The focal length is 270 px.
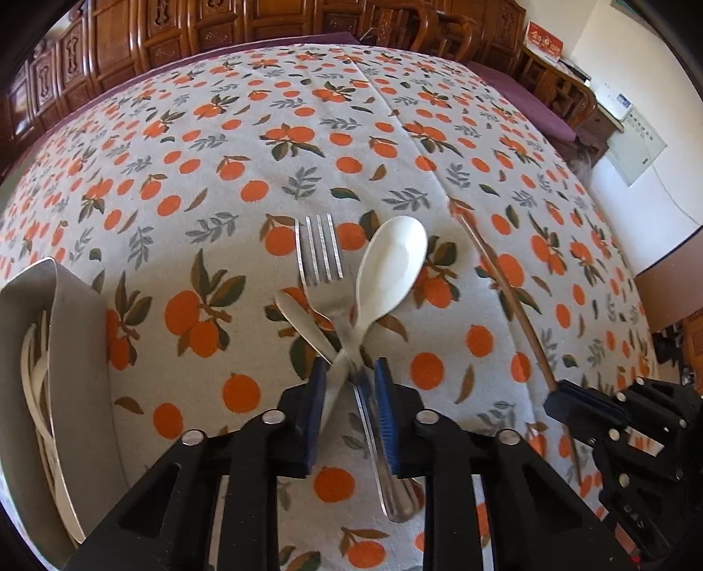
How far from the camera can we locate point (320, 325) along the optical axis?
146 mm

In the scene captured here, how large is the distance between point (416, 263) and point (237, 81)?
34.5cm

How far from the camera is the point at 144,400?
0.113m

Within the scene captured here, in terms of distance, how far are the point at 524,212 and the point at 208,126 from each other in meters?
0.321

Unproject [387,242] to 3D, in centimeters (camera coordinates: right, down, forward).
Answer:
(2.1, -3.3, 15.5)

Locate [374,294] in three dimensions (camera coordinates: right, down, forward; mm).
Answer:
(13, -2, 152)

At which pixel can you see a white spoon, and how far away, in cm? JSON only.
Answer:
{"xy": [391, 264], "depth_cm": 15.4}

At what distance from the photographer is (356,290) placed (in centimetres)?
15.4

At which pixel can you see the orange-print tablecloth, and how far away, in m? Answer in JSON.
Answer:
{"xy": [245, 144], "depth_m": 0.194}

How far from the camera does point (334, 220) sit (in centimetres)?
17.2

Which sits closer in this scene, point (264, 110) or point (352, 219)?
point (352, 219)

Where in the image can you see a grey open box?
(74, 352)

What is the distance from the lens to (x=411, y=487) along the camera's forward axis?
116 mm

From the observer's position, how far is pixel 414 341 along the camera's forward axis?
0.148m

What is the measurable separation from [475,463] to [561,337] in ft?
0.545

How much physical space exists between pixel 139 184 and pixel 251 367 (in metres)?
0.197

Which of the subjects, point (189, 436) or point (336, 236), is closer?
point (189, 436)

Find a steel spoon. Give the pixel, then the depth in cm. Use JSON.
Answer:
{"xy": [300, 319], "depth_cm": 14.4}

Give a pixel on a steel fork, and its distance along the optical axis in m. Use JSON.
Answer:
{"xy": [320, 250], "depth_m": 0.162}

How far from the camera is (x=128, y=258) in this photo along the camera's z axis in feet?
0.468

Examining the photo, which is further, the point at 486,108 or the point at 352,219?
the point at 486,108

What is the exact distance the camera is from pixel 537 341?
0.522 ft
